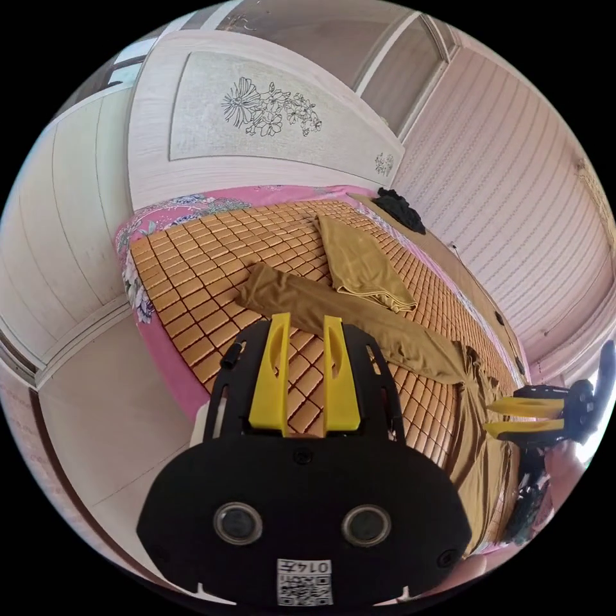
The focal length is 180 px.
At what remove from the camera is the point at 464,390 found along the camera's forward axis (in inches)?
13.41

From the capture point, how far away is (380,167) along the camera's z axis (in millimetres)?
1200

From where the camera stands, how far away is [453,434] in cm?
26.9

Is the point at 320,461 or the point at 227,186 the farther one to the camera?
the point at 227,186

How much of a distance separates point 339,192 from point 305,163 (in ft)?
1.18

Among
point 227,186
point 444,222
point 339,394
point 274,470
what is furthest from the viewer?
point 444,222

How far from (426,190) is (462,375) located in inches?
73.41

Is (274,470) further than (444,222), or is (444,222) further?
(444,222)

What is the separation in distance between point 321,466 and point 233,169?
0.90 metres

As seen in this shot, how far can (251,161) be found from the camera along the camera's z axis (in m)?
0.60

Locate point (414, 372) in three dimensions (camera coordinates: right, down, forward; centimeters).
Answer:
(22.0, 12.3, 33.2)

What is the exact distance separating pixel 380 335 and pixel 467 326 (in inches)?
20.66

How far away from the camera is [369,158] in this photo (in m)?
1.04

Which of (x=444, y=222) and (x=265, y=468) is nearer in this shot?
(x=265, y=468)

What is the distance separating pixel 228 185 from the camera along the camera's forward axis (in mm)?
610

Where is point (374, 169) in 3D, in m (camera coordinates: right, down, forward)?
(0.538, -1.222, 1.174)

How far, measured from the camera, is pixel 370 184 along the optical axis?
4.277 feet

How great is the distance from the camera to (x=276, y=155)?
25.53 inches

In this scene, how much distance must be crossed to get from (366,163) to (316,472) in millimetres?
1651

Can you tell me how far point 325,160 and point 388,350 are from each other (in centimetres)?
111.5

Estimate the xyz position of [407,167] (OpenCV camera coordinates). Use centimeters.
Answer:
(99.2, -149.2, 131.4)

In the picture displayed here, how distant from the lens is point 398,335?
1.198 feet

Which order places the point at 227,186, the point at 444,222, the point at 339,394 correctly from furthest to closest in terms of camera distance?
1. the point at 444,222
2. the point at 227,186
3. the point at 339,394
